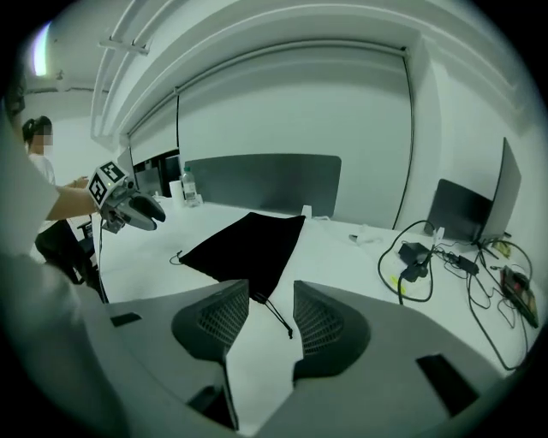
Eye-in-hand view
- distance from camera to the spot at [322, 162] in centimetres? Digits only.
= 42.1
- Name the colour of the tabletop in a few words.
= White
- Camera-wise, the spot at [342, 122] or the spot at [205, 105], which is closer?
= spot at [342, 122]
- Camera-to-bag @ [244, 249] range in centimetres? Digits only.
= 32.7
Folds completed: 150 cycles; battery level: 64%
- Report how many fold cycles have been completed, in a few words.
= 150 cycles
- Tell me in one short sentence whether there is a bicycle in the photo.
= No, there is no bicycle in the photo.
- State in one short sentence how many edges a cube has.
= A cube has 12 edges.
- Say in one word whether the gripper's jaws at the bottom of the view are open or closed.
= Open
